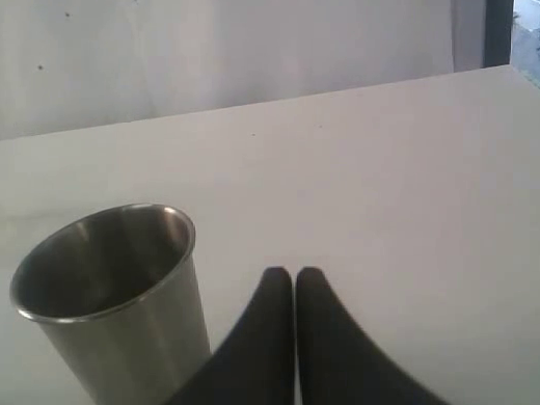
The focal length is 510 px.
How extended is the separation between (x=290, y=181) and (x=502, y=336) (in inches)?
10.79

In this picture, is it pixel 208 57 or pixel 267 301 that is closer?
pixel 267 301

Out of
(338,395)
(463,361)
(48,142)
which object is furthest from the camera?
(48,142)

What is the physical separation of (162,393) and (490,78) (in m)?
0.647

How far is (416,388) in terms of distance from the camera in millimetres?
70

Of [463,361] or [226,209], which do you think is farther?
[226,209]

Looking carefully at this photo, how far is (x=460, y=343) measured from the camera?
0.339 metres

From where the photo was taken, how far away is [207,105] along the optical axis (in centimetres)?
84.0

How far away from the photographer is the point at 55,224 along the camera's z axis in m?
0.548

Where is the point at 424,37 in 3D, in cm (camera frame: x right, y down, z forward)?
(24.3, -26.0, 79.8)

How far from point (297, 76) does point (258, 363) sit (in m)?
0.777

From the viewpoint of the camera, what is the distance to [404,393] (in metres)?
0.068

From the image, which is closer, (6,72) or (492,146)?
(492,146)

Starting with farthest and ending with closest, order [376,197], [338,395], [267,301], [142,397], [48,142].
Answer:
[48,142], [376,197], [142,397], [267,301], [338,395]

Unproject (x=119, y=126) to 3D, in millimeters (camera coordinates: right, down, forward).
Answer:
(-225, -115, 770)

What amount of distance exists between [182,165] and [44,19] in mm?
349

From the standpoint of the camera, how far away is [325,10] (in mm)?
769

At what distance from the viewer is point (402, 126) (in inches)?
24.85

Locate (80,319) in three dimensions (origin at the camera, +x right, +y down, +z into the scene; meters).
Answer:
(-0.082, 0.051, 0.228)

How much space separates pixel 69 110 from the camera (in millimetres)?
837

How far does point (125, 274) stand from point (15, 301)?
0.078m

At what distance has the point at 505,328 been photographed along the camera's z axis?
34.3cm

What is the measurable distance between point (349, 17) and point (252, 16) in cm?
14.8
